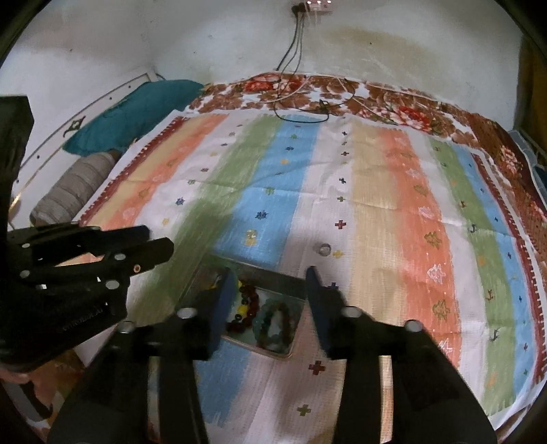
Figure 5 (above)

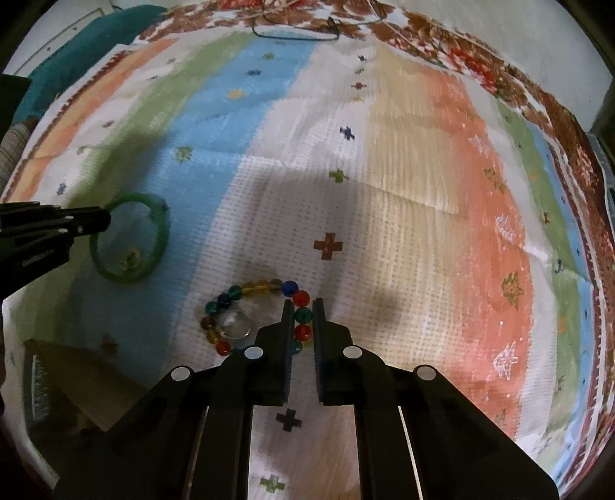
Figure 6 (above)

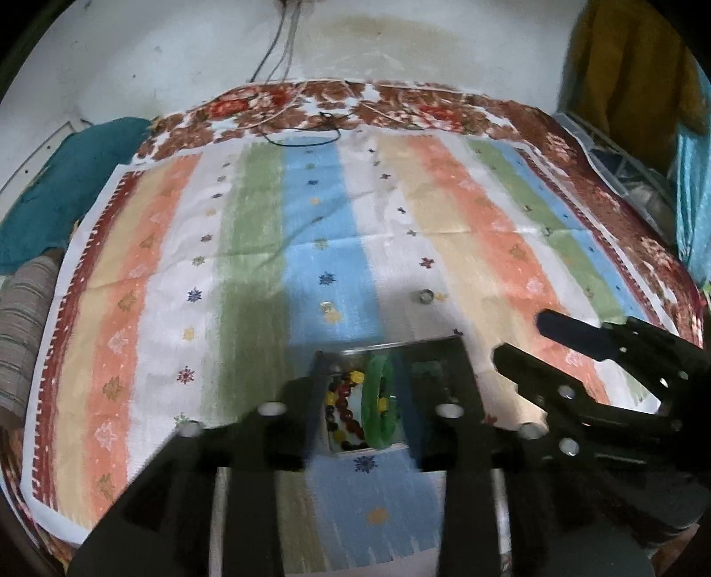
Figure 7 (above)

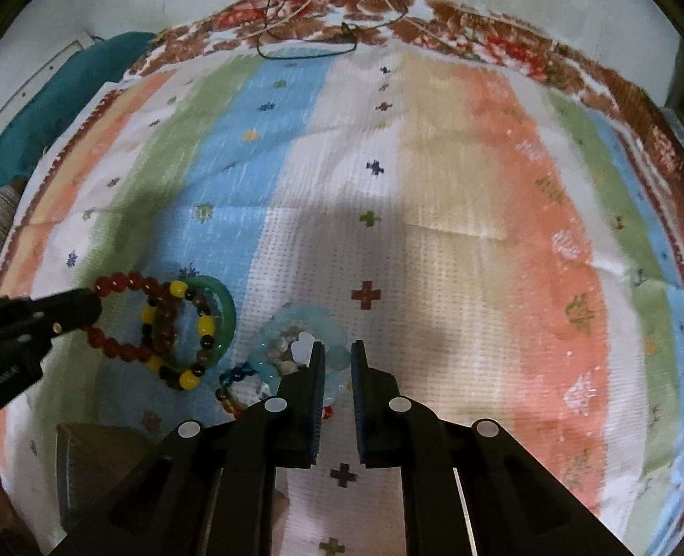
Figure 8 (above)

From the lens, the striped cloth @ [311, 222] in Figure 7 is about 41.7 cm away.
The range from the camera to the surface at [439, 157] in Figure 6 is 20.7 cm.
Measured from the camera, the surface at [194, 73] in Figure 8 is 36.7 cm away.
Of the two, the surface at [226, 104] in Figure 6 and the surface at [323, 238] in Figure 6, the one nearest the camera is the surface at [323, 238] in Figure 6.
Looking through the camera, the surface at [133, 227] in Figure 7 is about 39.3 cm away.
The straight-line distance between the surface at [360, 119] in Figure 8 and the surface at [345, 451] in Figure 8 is 29.8 cm.
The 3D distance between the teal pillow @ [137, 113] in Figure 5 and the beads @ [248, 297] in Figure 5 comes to 83.5 cm.
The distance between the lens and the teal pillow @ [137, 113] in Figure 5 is 63.7 cm.
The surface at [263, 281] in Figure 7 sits 34.8 cm from the camera.
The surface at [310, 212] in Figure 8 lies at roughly 21.2 cm from the camera.
